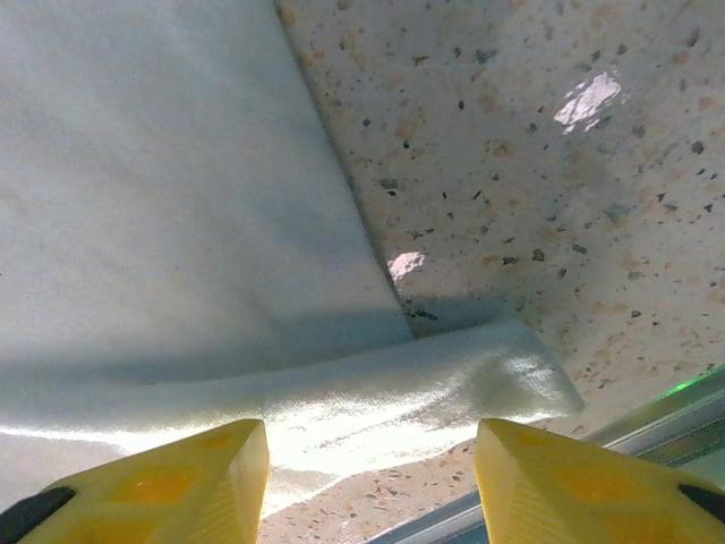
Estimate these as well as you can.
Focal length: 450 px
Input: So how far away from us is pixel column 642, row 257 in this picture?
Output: 86 mm
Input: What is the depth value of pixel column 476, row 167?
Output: 79 mm
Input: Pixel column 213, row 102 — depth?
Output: 77 mm
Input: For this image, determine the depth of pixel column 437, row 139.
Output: 77 mm
